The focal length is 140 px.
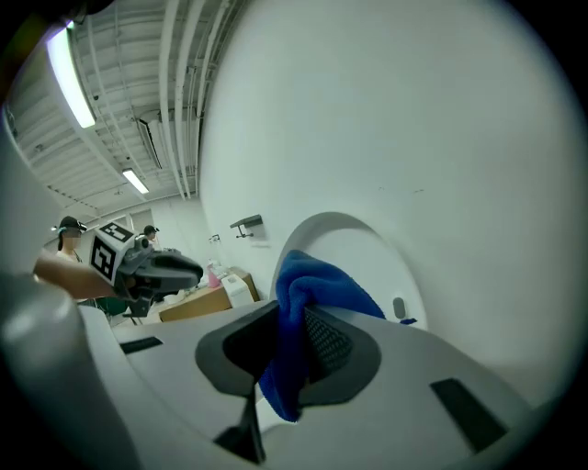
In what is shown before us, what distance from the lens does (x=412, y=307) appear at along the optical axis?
17.8 centimetres

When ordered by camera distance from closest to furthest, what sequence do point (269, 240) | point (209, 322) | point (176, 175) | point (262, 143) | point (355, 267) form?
point (209, 322) < point (355, 267) < point (262, 143) < point (269, 240) < point (176, 175)

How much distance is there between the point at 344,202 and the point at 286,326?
29.7cm

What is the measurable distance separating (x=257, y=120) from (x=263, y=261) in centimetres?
73.8

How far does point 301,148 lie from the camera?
36.4 cm

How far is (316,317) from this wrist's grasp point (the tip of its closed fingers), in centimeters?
3.6

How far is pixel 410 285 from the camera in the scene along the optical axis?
0.614 feet

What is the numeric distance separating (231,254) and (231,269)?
23.8cm

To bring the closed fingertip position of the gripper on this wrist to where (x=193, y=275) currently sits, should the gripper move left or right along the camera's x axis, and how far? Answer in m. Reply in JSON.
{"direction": "left", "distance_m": 0.155}

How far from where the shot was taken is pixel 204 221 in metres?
3.94

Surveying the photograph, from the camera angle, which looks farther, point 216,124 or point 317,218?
point 216,124

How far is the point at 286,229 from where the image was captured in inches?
21.42

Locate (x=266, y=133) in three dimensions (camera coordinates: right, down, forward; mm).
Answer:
(-105, -391, 464)

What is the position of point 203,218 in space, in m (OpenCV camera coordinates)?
(-2.865, -0.519, 3.930)

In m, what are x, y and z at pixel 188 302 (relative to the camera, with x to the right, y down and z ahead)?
(-0.819, 0.531, 0.864)

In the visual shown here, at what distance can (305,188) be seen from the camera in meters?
0.40

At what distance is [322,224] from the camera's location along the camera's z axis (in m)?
0.31

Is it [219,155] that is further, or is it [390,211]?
[219,155]

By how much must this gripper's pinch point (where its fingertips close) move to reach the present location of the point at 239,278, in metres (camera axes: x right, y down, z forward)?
(-0.378, 0.259, 0.810)

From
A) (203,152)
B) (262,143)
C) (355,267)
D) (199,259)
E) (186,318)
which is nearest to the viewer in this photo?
(355,267)

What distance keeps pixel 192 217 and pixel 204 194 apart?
6.080 ft

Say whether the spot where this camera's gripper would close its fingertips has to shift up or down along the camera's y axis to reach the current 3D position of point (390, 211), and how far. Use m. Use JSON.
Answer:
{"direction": "up", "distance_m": 0.098}

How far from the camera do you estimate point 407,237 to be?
0.23m

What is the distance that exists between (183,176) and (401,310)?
12.000ft

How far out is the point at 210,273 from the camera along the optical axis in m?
1.11

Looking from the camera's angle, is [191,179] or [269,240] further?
[191,179]

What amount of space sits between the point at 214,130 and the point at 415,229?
5.320 feet
